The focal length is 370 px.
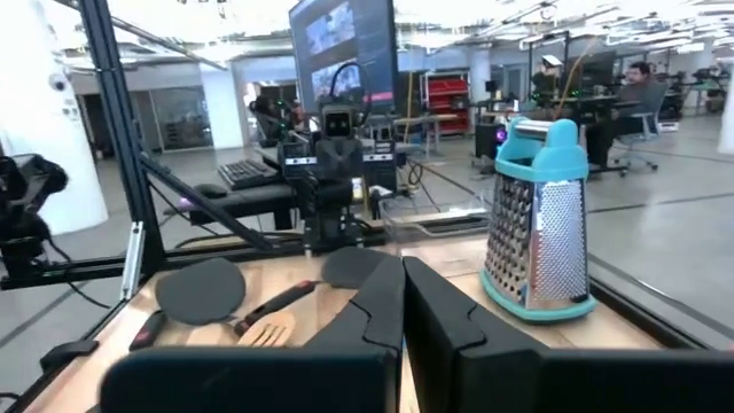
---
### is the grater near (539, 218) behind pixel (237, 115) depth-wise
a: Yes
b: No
b: No

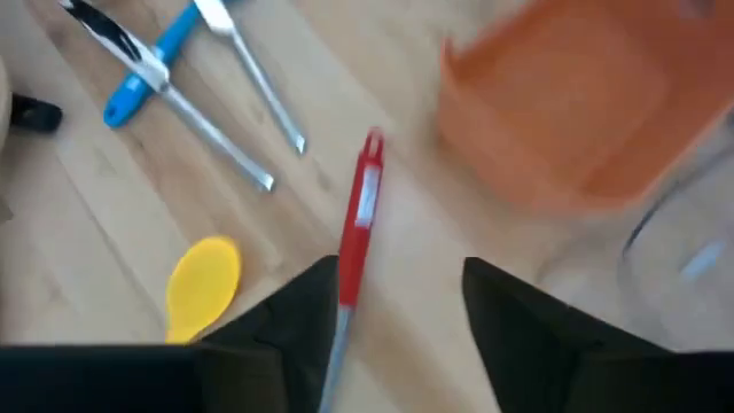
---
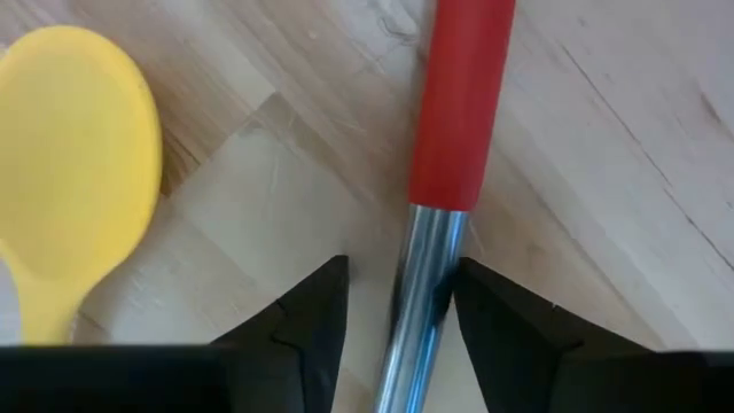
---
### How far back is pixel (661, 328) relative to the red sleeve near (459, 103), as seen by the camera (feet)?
0.1 feet

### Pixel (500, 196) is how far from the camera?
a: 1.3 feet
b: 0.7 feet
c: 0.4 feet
c: 0.4 feet

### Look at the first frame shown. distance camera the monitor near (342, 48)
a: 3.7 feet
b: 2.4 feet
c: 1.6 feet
a: 3.7 feet

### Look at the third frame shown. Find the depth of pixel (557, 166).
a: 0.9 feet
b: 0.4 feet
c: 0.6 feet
b: 0.4 feet

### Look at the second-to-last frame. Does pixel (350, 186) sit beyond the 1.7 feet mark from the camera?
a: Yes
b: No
b: No

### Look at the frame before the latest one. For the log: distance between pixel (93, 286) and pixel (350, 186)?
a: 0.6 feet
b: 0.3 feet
a: 0.6 feet

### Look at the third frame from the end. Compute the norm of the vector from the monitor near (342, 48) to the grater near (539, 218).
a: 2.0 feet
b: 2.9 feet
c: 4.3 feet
b: 2.9 feet

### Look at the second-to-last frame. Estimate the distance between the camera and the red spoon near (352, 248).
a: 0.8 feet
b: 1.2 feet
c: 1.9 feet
a: 0.8 feet

